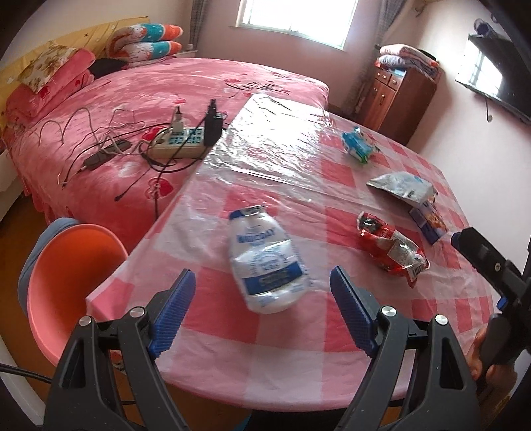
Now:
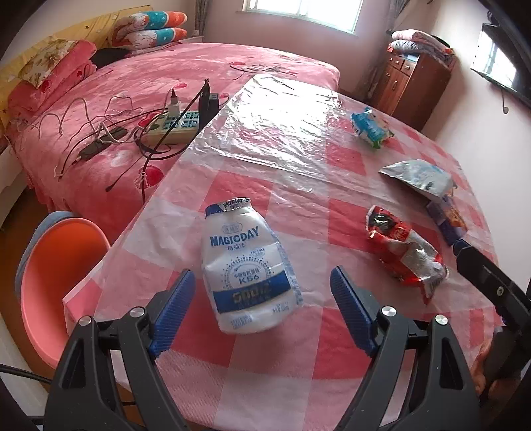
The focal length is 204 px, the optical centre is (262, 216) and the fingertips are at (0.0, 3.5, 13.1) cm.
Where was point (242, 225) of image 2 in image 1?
[262, 227]
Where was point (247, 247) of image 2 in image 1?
[266, 244]
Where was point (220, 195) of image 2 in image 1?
[236, 204]
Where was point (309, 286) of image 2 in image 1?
[315, 276]
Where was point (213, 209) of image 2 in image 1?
[235, 214]
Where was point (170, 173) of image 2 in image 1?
[190, 184]
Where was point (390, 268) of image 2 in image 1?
[379, 261]
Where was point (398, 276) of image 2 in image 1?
[386, 267]
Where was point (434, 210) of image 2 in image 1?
[416, 214]
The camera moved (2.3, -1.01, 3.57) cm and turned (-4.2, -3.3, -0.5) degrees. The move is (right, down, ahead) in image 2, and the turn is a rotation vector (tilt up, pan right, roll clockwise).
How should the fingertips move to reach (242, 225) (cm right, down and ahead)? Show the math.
Same point in image 1: (262, 227)
Lens distortion: small
Without the rotation = (262, 227) rotated by (4.2, 3.3, 0.5) degrees = (274, 212)
Parallax in x = 274 - 242 = 32 px
Pixels from centre = 274 - 262 = 12 px
Depth = (focal length × move right - pixels from centre × move ahead) / parallax = (204 × 2.3 - 12 × 3.57) / 32 = (469.2 - 42.84) / 32 = 426.36 / 32 = 13.3 cm
Right of the camera = (x - centre x) × depth / focal length = (242 - 262) × 13.3 / 204 = -1.3 cm
Down from the camera = (y - centre y) × depth / focal length = (225 - 216) × 13.3 / 204 = 0.6 cm
Offset = (right, down, depth) - fingertips = (-1.3, 0.6, 13.3) - (0.0, 3.5, 13.1) = (-1.3, -2.9, 0.2) cm
Between the fingers? no
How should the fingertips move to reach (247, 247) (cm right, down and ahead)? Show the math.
Same point in image 1: (266, 244)
Lens distortion: small
Without the rotation = (266, 244) rotated by (4.2, 3.3, 0.5) degrees = (278, 229)
Parallax in x = 278 - 247 = 31 px
Pixels from centre = 278 - 262 = 16 px
Depth = (focal length × move right - pixels from centre × move ahead) / parallax = (204 × 2.3 - 16 × 3.57) / 31 = (469.2 - 57.12) / 31 = 412.08 / 31 = 13.3 cm
Right of the camera = (x - centre x) × depth / focal length = (247 - 262) × 13.3 / 204 = -1.0 cm
Down from the camera = (y - centre y) × depth / focal length = (247 - 216) × 13.3 / 204 = 2.0 cm
Offset = (right, down, depth) - fingertips = (-1.0, 2.0, 13.3) - (0.0, 3.5, 13.1) = (-1.0, -1.5, 0.2) cm
Between the fingers? maybe
